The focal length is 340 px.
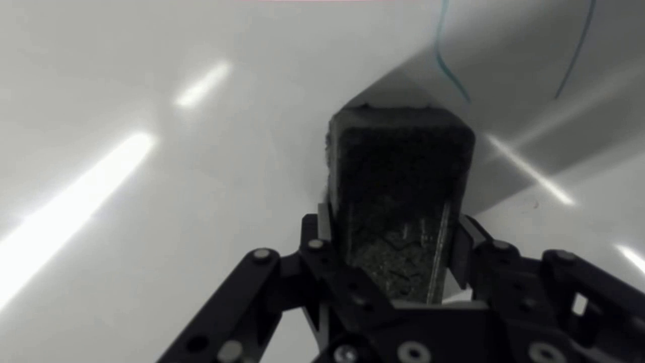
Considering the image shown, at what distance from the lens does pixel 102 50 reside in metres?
0.134

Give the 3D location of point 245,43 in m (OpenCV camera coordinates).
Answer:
(-0.028, -0.053, 0.134)

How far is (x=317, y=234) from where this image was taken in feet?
0.440

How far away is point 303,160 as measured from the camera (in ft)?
0.520

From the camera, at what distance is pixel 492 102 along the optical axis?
144mm

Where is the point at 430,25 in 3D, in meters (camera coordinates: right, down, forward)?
(0.043, -0.059, 0.131)

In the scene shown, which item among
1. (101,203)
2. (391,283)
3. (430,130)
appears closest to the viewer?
(430,130)

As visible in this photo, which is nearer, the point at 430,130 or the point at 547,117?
the point at 430,130

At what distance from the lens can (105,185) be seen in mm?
163

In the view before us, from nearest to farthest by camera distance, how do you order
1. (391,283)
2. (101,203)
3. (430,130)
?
(430,130)
(391,283)
(101,203)

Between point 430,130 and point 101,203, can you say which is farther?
point 101,203

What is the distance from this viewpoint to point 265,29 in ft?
0.431

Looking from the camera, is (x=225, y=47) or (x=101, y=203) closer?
(x=225, y=47)

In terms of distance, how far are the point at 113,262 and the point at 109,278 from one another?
0.50 inches

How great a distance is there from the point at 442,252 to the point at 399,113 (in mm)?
58

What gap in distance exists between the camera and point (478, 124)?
149 millimetres

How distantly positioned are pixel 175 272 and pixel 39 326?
0.331 feet

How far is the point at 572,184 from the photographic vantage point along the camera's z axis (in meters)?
0.161

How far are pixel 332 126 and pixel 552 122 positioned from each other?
0.311 feet

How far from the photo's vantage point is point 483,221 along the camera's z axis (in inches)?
6.76

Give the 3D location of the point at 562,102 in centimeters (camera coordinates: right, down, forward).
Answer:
(10.2, -3.3, 14.4)

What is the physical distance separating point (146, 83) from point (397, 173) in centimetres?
10.6

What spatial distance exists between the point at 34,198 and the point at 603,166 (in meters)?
0.265
